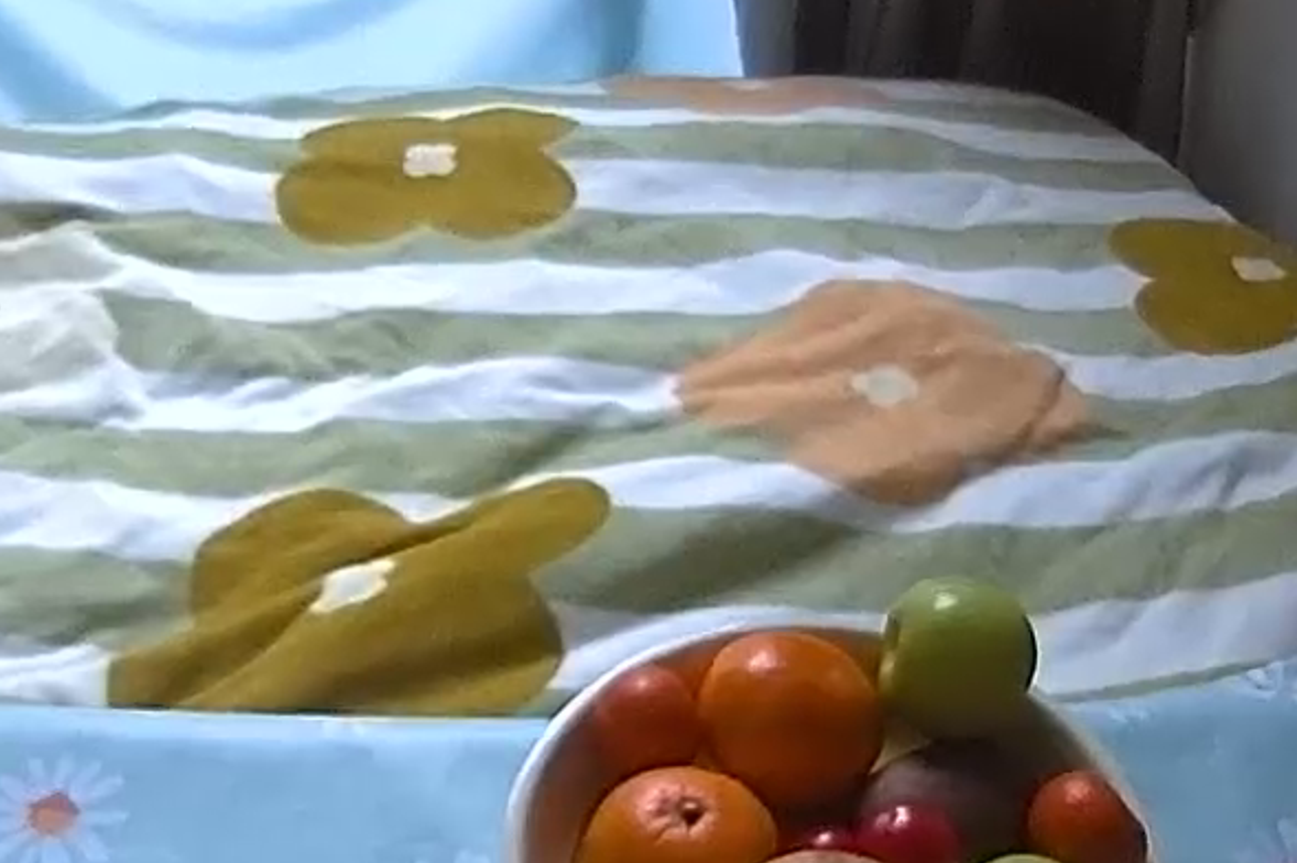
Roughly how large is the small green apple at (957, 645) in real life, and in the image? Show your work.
Actual span ≈ 4.9 cm
Edge pixels: (957, 580), (957, 736)
Span in the image = 736 - 580 = 156 px
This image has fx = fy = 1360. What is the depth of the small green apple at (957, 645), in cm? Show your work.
Distance = focal length × actual span / span in the image = 1360 × 4.9 / 156 = 42.7 cm
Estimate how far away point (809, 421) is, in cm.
91.0
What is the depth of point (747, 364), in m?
0.974
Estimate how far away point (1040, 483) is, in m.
0.861
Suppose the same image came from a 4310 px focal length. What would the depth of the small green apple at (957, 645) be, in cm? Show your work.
Distance = focal length × actual span / span in the image = 4310 × 4.9 / 156 = 135.4 cm
